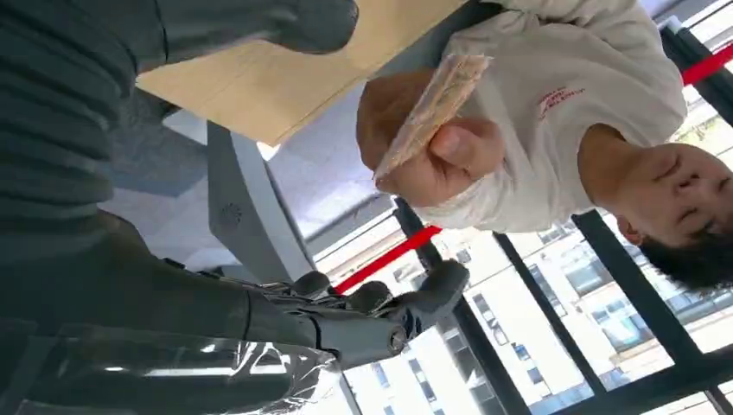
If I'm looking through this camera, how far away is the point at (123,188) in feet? The point at (123,188) lies at roughly 5.9 ft from the camera.
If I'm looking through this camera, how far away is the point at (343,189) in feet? The point at (343,189) lies at roughly 10.5 ft from the camera.
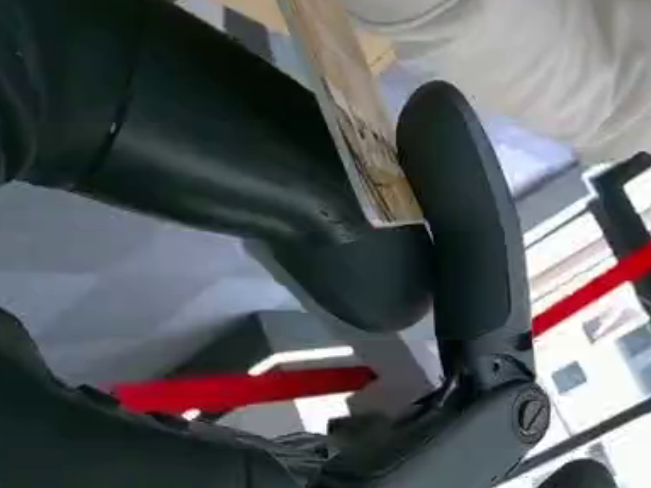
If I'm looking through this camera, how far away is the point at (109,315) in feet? The point at (109,315) lies at roughly 9.8 ft from the camera.
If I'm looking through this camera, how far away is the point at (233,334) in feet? The point at (233,334) lies at roughly 12.1 ft from the camera.
